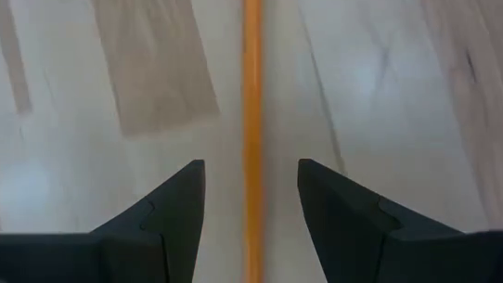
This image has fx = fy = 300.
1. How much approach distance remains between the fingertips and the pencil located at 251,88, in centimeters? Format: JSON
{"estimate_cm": 2.3}
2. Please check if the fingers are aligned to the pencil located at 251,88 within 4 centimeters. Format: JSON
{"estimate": true}
